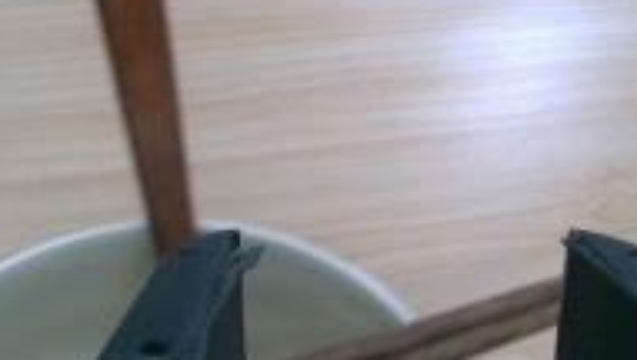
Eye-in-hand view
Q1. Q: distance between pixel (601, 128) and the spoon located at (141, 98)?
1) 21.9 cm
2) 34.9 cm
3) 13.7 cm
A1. 1

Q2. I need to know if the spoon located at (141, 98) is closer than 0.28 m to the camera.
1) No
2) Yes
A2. 2

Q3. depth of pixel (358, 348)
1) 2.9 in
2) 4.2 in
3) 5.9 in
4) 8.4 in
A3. 3

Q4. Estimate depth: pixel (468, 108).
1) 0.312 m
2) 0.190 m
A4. 1

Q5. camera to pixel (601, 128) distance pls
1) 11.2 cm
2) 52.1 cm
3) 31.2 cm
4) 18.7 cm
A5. 3

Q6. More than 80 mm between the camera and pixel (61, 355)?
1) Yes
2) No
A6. 1

